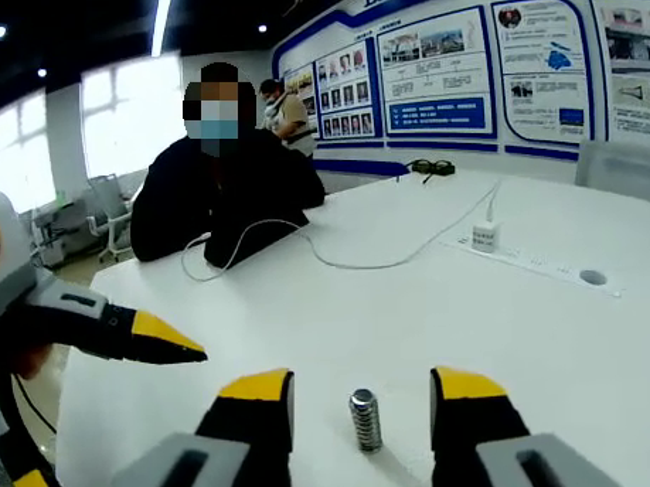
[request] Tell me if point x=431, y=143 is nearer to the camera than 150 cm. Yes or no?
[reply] no
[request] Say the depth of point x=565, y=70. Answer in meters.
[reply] The depth is 1.177 m.
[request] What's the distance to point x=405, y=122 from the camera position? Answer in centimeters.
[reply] Close to 252.8 cm.
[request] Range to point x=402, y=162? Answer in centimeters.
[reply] 274.9 cm.
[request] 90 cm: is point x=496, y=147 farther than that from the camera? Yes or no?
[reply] yes
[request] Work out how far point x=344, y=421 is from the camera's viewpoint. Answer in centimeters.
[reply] Close to 18.8 cm.
